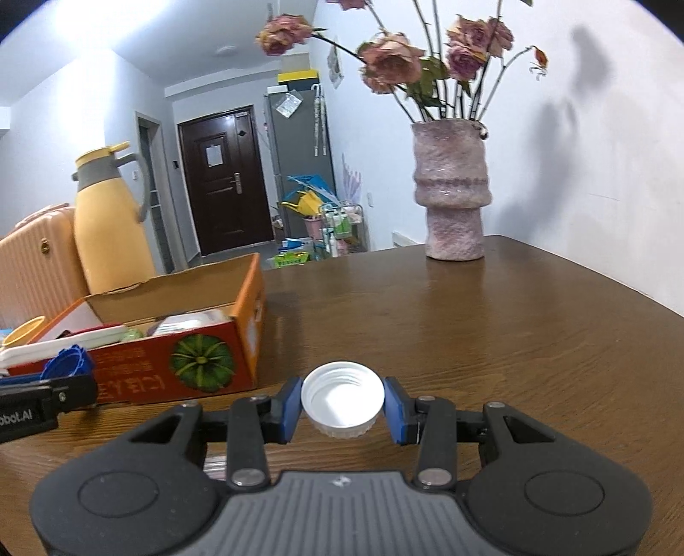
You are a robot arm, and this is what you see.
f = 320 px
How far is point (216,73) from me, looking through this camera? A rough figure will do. 3.2 metres
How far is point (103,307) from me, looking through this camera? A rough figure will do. 0.4 metres
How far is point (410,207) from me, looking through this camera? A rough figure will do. 1.3 metres
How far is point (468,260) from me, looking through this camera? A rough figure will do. 0.5 metres
